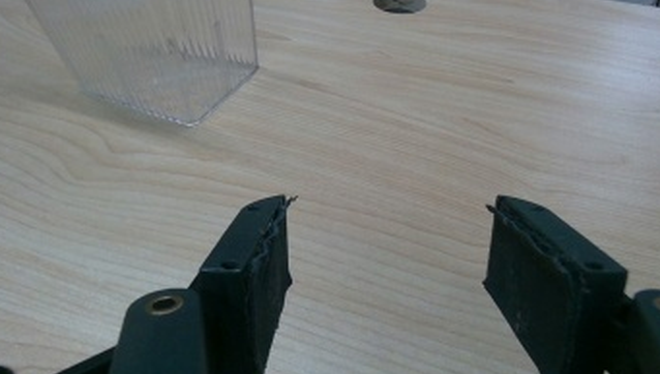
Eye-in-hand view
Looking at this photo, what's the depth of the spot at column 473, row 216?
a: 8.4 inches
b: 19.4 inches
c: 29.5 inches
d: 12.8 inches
a

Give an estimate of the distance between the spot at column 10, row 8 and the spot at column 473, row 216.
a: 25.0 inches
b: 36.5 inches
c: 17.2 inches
c

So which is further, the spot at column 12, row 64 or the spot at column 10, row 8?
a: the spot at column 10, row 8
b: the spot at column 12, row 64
a

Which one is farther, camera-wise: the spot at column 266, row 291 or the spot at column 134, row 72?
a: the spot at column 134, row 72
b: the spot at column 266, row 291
a

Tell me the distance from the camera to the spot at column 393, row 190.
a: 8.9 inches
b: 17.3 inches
a

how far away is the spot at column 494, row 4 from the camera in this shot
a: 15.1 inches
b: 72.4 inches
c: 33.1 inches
a

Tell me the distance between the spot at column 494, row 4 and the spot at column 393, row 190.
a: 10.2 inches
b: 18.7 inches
a

